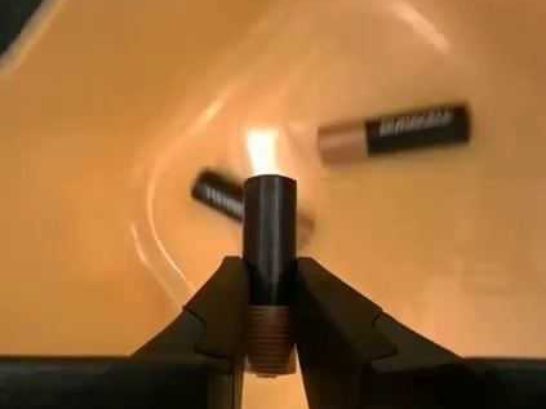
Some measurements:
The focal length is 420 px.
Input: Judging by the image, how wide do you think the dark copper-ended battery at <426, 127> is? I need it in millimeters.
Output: 14 mm
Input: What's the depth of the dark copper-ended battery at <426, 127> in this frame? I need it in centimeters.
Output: 14.9 cm
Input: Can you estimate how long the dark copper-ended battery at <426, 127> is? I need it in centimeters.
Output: 5.4 cm
